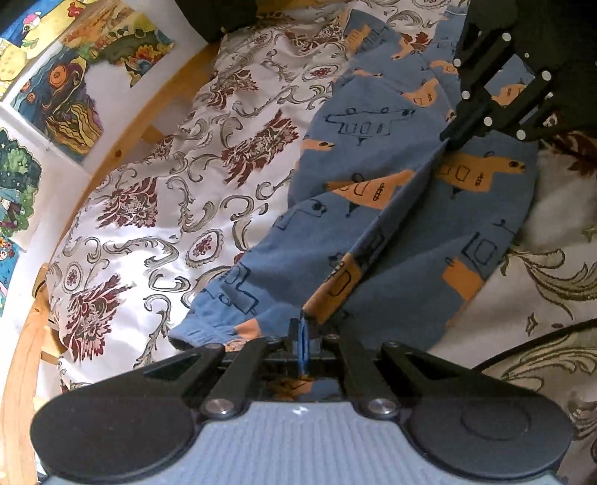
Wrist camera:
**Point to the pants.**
(377, 175)

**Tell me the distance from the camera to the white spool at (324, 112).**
No white spool in this image

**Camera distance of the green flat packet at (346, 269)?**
No green flat packet in this image

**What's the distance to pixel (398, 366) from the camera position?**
Roughly 7.5 centimeters

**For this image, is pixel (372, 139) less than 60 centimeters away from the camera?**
Yes

